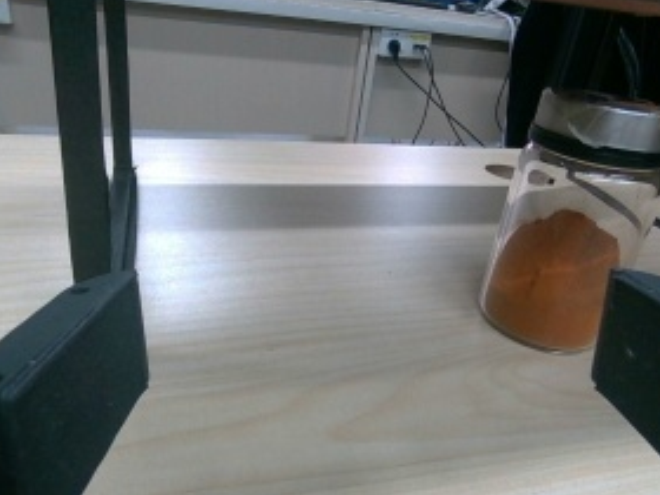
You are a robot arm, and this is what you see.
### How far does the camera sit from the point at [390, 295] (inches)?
11.2 inches

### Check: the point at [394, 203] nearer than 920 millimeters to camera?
yes

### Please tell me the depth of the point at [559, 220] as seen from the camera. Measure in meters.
0.220 meters

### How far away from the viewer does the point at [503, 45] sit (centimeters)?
153.2 centimeters

